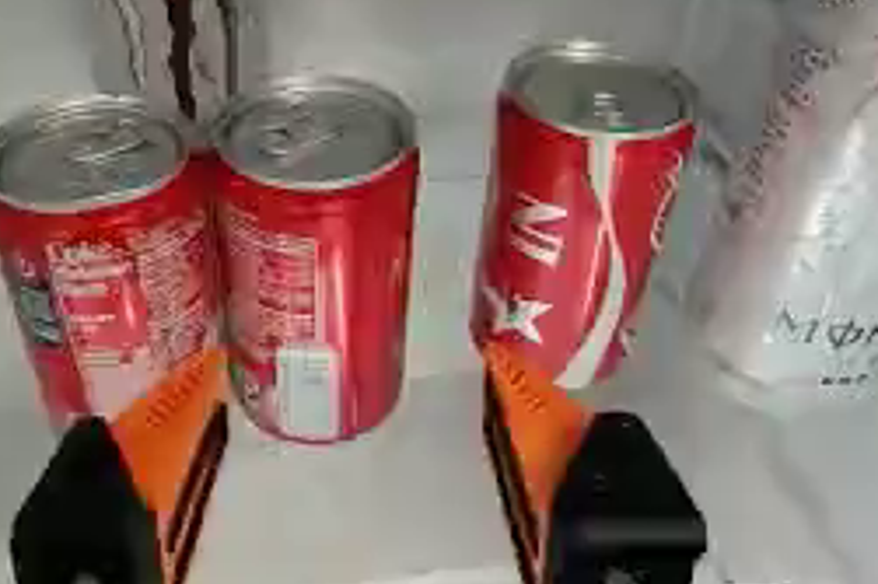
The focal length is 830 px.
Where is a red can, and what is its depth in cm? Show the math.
Pixel: (92, 187)
Edges: (8, 281), (209, 218)
Size in the image = sqrt((209 - 8)^2 + (281 - 218)^2) = 211 px
Physical size ≈ 5.2 cm
Distance from the camera = focal length * physical size / size in the image = 830 * 5.2 / 211 = 20.5 cm
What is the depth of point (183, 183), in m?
0.211
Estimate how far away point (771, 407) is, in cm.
26.8
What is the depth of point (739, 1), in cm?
34.8
